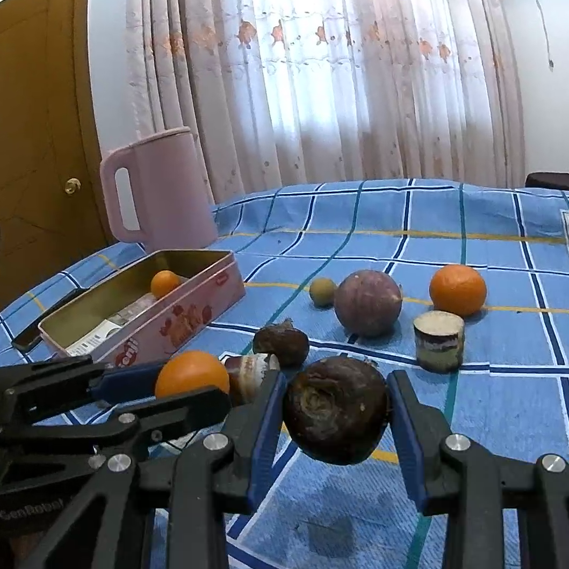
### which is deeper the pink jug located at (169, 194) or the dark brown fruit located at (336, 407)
The pink jug is more distant.

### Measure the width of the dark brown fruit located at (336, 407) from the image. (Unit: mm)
Maybe 36 mm.

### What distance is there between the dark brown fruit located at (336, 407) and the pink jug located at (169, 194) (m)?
The distance is about 0.498 m.

